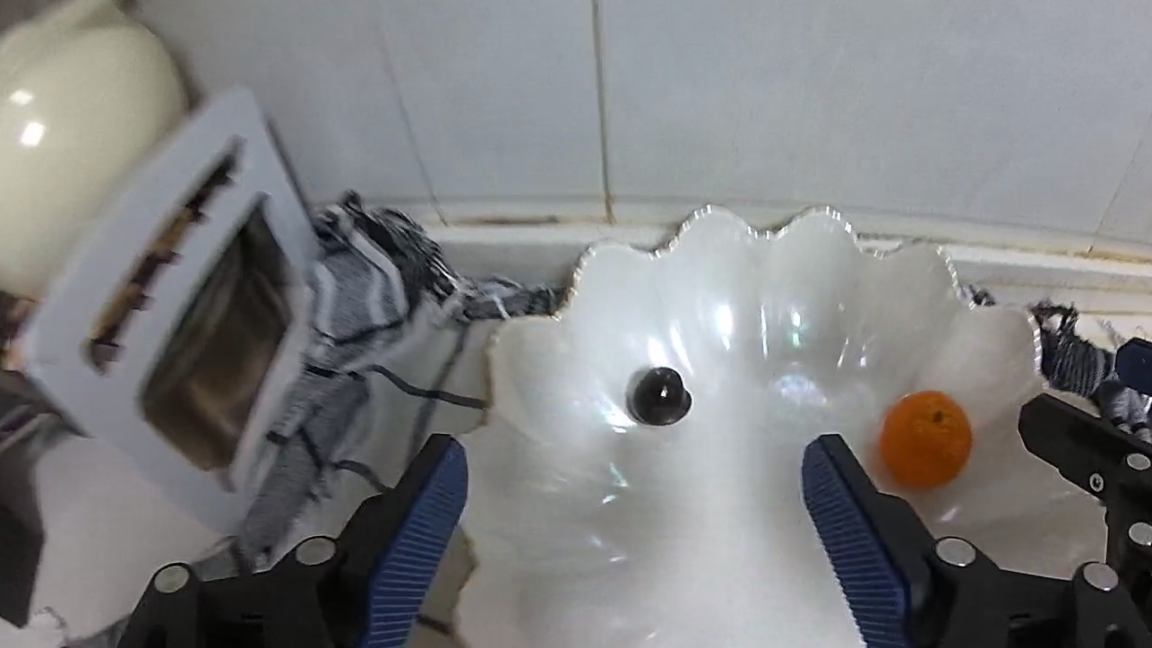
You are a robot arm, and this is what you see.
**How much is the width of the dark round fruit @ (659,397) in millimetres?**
30 millimetres.

